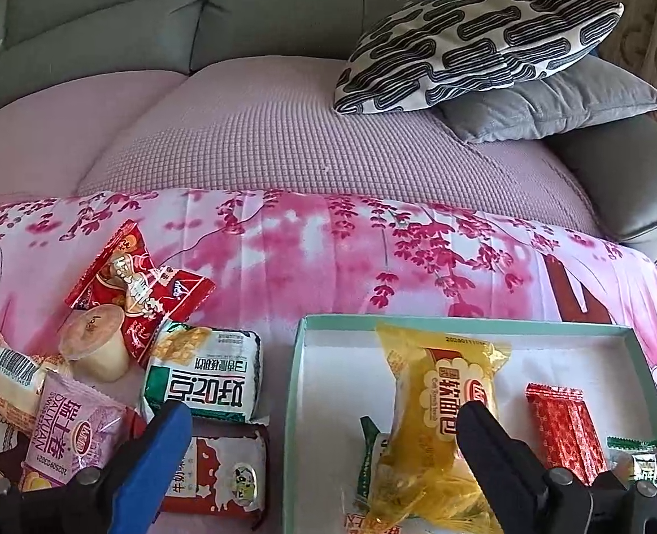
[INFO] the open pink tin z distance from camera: Not found.
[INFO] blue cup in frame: No.
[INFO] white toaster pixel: Not visible.
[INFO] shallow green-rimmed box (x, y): <464, 321>
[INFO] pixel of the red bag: <131, 281>
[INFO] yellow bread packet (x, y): <436, 417>
